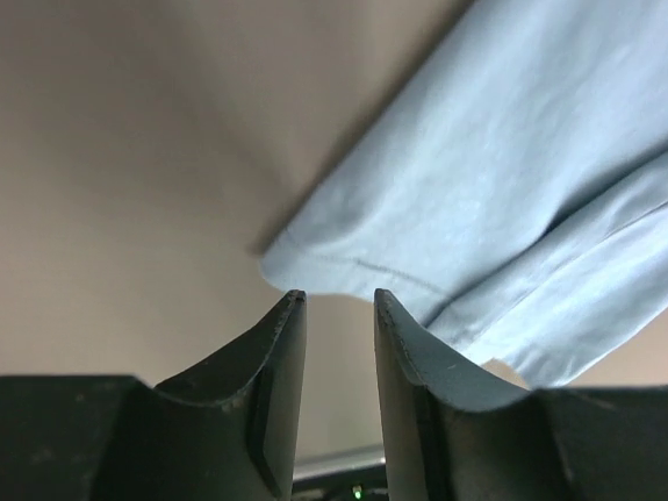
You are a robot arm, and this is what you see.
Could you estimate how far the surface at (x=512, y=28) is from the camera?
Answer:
0.134 m
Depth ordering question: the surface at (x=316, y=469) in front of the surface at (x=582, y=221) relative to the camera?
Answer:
No
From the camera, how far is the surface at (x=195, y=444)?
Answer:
0.049 m
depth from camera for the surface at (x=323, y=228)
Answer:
0.183 m
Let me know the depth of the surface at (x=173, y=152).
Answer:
0.150 m
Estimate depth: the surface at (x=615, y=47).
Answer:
0.143 m
